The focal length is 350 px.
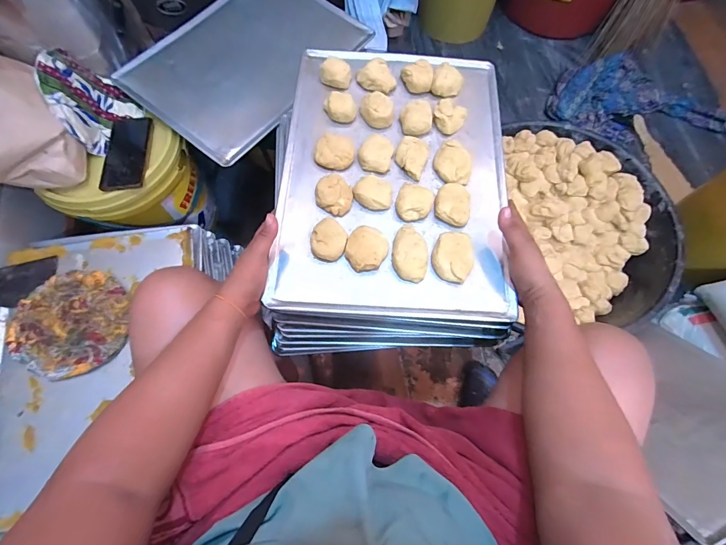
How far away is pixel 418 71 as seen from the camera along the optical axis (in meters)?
0.573

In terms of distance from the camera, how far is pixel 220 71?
730 mm

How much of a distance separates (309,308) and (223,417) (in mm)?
160

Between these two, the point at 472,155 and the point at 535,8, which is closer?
the point at 472,155

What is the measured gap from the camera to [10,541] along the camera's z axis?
247 mm

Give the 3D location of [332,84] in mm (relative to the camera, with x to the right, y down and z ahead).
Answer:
(-50, -307, 579)

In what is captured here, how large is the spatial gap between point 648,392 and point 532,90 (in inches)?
42.81

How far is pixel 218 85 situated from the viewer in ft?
2.365

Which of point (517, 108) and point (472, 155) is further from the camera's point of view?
point (517, 108)

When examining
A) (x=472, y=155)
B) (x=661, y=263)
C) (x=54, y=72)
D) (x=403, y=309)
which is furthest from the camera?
(x=661, y=263)

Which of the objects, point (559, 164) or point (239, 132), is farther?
point (559, 164)

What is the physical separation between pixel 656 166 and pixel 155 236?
55.20 inches

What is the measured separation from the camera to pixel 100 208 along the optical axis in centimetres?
66.4

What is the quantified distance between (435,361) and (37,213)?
965mm

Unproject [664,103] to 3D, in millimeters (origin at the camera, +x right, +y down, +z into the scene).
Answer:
(971, -545, 1140)

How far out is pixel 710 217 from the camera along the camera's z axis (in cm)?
85.1

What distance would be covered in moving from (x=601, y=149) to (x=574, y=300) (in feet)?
1.347

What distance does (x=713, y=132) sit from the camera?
43.46 inches

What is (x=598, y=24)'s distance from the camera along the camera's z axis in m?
1.122

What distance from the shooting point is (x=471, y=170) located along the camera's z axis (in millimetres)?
531

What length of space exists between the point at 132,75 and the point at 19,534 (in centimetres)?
77.8

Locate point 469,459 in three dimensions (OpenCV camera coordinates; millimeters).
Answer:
(127, 223, 422)

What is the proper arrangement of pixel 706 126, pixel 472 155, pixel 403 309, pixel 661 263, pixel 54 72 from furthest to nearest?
pixel 706 126 > pixel 661 263 > pixel 54 72 > pixel 472 155 > pixel 403 309
